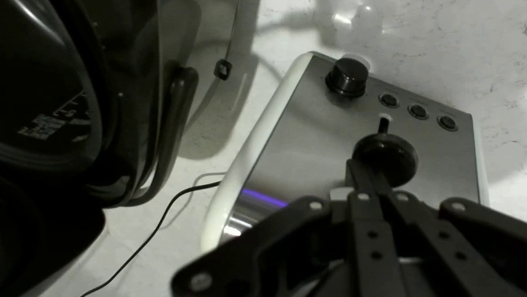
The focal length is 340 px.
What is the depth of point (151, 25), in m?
0.147
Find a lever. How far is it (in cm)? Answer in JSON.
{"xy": [393, 153], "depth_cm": 16.0}
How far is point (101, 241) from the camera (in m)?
0.744
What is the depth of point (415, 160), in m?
0.164
